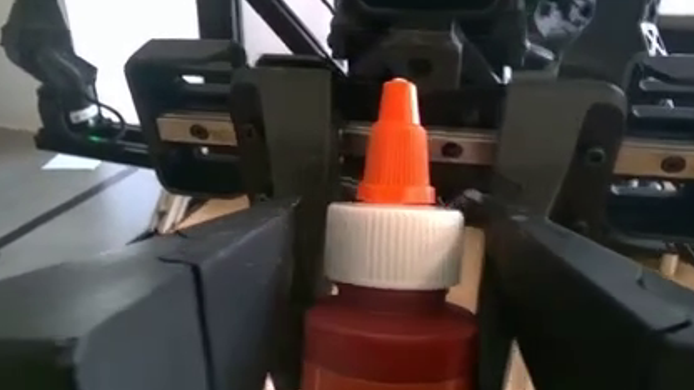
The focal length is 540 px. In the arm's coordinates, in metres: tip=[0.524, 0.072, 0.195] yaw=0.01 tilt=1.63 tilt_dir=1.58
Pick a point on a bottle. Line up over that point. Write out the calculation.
Bottle: at (392, 297)
Where the gripper would land: (399, 224)
Gap right in the image ≈ -0.003 m
Gap up in the image ≈ -0.019 m
Image right, in the arm's axes = (cos(yaw), sin(yaw)) = (cos(0.01), sin(0.01)) = (1.000, 0.010)
Image up, in the arm's axes = (-sin(yaw), cos(yaw)) = (-0.010, 1.000)
Move = gap right × image right + gap up × image up = -0.003 × (1.000, 0.010) + (-0.019) × (-0.010, 1.000) = (-0.003, -0.019) m
New position = tip + move = (0.524, 0.072) + (-0.003, -0.019) = (0.521, 0.053) m
Distance to move = √((-0.003)² + (-0.019)²) = 0.019 m
Lined up before moving (within 0.02 m)? 0.019 < 0.02, so yes
